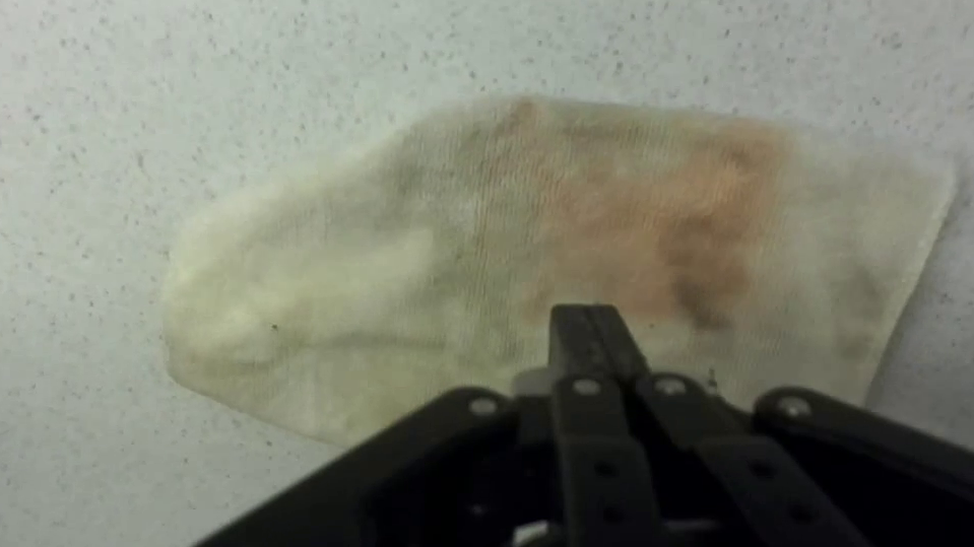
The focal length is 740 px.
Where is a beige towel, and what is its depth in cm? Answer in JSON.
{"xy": [366, 284], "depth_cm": 31.8}
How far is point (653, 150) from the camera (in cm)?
27.9
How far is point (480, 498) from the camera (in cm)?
12.3
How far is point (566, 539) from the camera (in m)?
0.09
